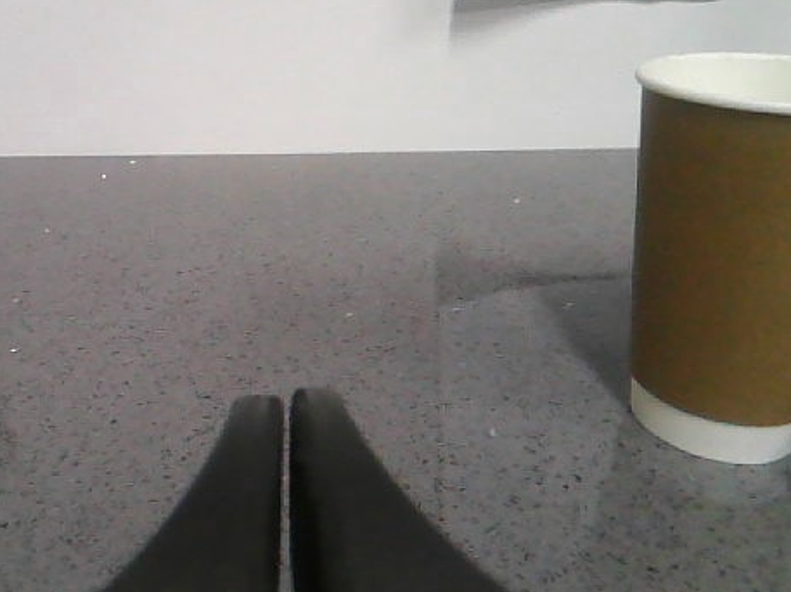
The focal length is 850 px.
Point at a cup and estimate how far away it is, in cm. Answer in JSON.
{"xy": [741, 253], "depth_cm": 26.8}
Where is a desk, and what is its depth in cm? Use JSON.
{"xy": [94, 376], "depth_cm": 33.8}
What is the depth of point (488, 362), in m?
0.353
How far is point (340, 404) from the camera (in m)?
0.109
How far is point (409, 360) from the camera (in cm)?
35.3
